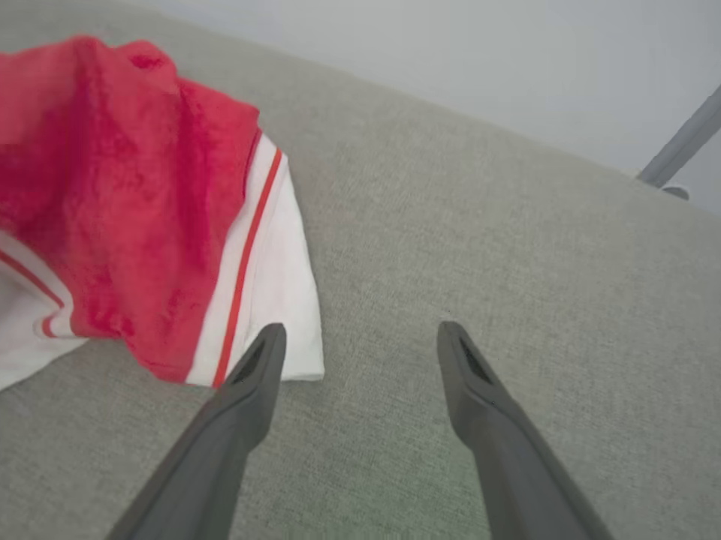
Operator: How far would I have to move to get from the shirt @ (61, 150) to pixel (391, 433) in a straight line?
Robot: 0.189 m
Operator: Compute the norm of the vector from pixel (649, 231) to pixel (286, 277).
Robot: 0.272 m
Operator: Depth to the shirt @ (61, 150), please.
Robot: 0.150 m
